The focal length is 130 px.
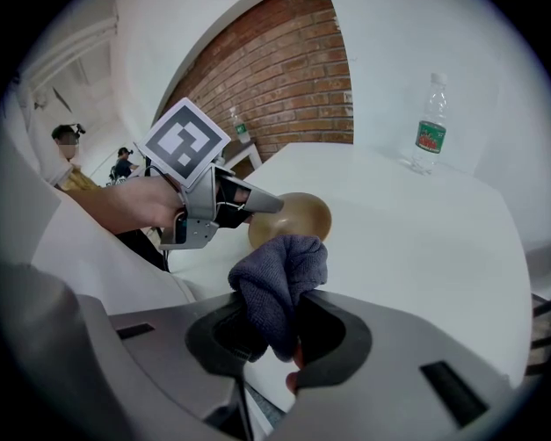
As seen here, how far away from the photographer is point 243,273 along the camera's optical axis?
0.084 meters

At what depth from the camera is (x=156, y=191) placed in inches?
4.64

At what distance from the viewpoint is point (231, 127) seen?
834mm

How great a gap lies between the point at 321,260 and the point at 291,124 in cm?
73.7

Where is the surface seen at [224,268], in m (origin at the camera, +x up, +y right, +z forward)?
(-0.085, -0.090, 0.221)

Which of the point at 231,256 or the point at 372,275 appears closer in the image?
the point at 372,275

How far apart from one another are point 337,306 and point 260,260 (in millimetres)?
58

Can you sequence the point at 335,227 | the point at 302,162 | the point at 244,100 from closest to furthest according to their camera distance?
the point at 335,227
the point at 302,162
the point at 244,100

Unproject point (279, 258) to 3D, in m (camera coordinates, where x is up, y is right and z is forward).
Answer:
(-0.029, 0.003, 0.097)

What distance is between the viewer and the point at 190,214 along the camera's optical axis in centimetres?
11.9

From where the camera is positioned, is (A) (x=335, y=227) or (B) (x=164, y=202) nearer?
(B) (x=164, y=202)

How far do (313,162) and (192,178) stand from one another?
332 millimetres

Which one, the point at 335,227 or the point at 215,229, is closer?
the point at 215,229

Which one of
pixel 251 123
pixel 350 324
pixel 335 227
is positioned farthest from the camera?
pixel 251 123

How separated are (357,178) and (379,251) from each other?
175mm

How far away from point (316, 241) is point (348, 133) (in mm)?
625

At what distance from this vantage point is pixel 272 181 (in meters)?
0.345

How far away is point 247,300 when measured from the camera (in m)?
0.079

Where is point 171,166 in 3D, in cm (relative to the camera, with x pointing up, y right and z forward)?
(4.6, -8.9, 9.4)

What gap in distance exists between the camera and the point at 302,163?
1.189ft

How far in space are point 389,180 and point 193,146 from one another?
0.344 meters

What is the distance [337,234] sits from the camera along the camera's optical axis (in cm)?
19.8

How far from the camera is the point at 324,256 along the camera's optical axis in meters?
0.104
